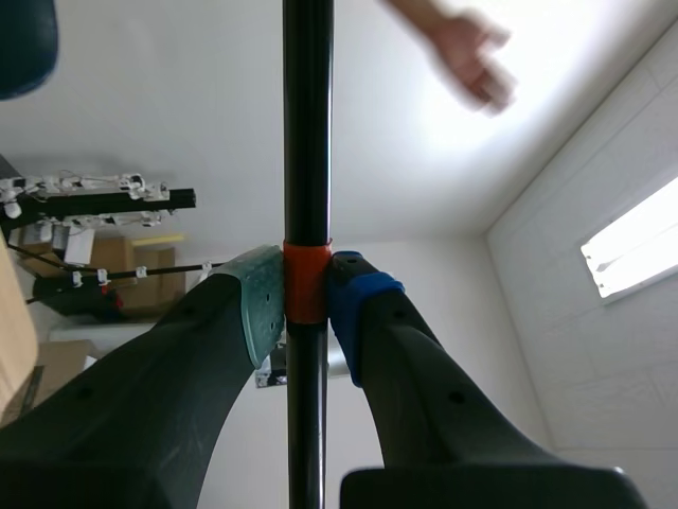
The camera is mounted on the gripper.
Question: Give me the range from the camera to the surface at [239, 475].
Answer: Somewhere near 7.2 feet.

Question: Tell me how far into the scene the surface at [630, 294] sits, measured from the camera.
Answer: Approximately 5.7 feet.

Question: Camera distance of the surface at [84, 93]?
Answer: 4.6 feet, roughly.

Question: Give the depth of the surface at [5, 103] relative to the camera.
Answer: Depth: 4.5 feet.

